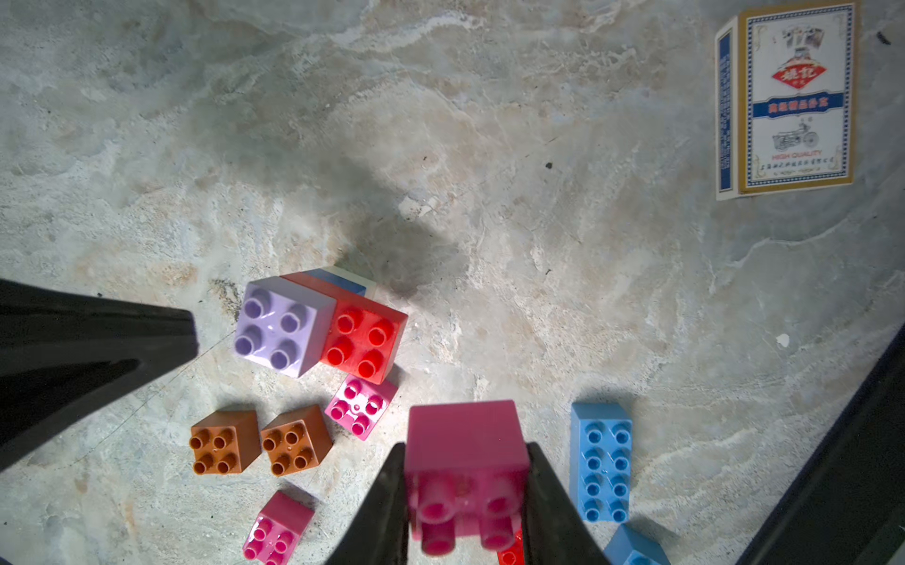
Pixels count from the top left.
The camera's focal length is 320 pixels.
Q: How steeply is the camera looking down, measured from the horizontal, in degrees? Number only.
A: 80
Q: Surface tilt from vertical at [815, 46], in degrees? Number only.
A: 85
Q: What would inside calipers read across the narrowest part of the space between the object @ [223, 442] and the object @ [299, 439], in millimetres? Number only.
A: 17
